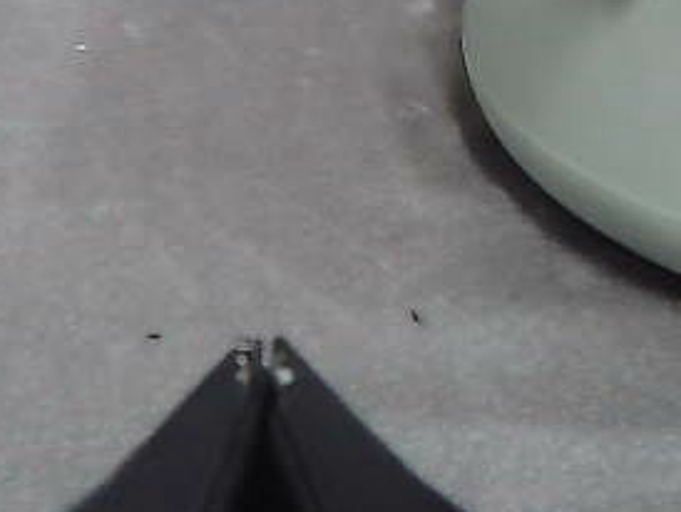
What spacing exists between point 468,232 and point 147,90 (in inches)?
5.65

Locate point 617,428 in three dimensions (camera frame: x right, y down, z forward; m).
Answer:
(0.067, 0.041, 0.286)

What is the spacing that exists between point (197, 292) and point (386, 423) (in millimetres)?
73

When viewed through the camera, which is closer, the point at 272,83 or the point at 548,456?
the point at 548,456

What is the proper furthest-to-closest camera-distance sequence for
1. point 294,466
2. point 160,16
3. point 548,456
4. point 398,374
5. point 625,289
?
point 160,16 > point 625,289 > point 398,374 > point 548,456 > point 294,466

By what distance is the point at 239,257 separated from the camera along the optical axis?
1.119ft

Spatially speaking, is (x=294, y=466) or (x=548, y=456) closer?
(x=294, y=466)

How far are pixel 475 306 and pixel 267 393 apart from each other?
8.26 inches

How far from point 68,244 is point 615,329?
163mm

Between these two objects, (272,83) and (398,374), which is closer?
(398,374)

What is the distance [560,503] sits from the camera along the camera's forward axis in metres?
0.269

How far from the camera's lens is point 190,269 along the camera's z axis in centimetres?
33.6

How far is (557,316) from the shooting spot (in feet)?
1.040

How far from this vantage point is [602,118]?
0.291 metres

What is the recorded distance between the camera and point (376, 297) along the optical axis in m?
0.326

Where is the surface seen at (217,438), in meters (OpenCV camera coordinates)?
(-0.011, 0.017, 0.105)

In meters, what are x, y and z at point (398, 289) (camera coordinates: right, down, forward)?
(0.017, 0.009, 0.327)

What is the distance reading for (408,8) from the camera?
0.464 m

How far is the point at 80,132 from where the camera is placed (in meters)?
0.398

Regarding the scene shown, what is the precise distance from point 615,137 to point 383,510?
216 mm

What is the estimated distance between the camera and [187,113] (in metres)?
0.407

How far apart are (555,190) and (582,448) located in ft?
0.256

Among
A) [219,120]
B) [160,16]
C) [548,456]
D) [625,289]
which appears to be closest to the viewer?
[548,456]
